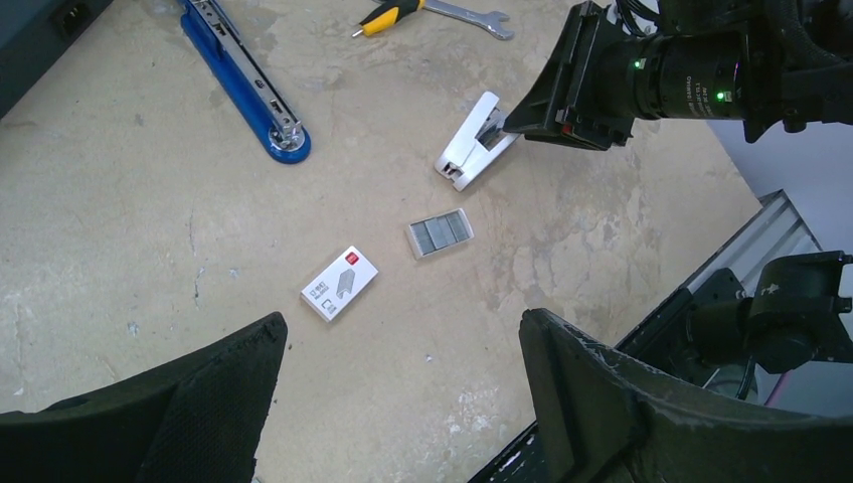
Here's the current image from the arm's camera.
<question>Need the small white box @ (333, 289)'s length. (in millimetres)</question>
<answer>55 mm.</answer>
<question>For this image, determine the depth of the small white box @ (333, 289). (in millimetres)</question>
<answer>326 mm.</answer>
<question>the small white box @ (333, 289), width
(in millimetres)</question>
<answer>30 mm.</answer>
